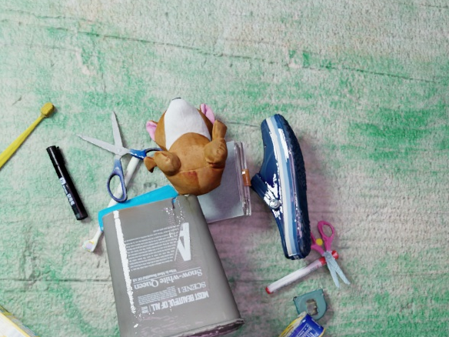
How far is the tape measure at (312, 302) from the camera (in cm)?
125.6
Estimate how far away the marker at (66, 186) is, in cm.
118.3
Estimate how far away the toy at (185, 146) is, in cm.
114.6
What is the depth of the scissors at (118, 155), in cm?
119.3
